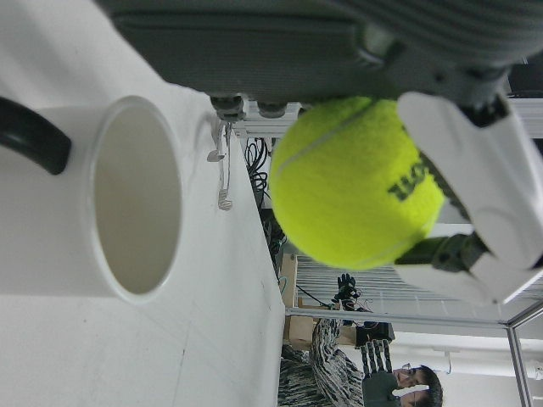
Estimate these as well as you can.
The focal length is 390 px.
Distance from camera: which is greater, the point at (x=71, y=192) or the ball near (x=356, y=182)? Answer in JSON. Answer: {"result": "point at (x=71, y=192)"}
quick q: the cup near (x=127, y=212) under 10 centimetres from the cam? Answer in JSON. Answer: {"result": false}
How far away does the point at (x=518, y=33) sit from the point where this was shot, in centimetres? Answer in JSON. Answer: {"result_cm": 6.4}
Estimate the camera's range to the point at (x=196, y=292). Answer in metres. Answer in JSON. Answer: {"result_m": 0.540}
